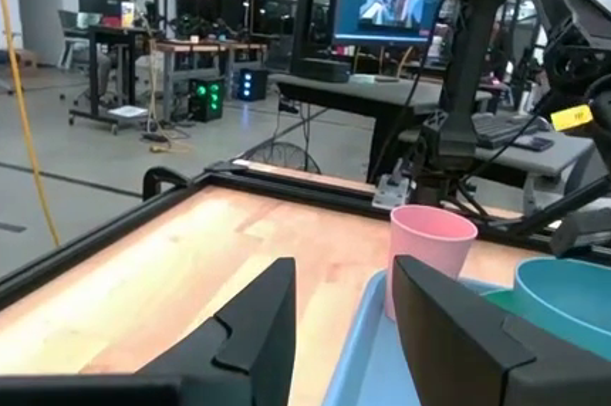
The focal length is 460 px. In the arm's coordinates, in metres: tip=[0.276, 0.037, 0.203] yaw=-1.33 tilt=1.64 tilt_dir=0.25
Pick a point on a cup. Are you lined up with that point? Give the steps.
Cup: at (432, 250)
Spot straight below the gripper: below the image
Error right in the image: about 0.125 m
Error up in the image: about 0.288 m
Image right, in the arm's axes = (cos(yaw), sin(yaw)) = (cos(-1.33), sin(-1.33)) = (0.238, -0.971)
Image up, in the arm's axes = (-sin(yaw), cos(yaw)) = (0.971, 0.238)
Move = error right * image right + error up * image up = 0.125 * (0.238, -0.971) + 0.288 * (0.971, 0.238) = (0.309, -0.053) m
Goal = tip + move = (0.276, 0.037) + (0.309, -0.053) = (0.585, -0.016) m
Distance to move = sqrt(0.309^2 + (-0.053)^2) = 0.314 m
Lined up (within 0.02 m)? 0.314 >= 0.02, so no
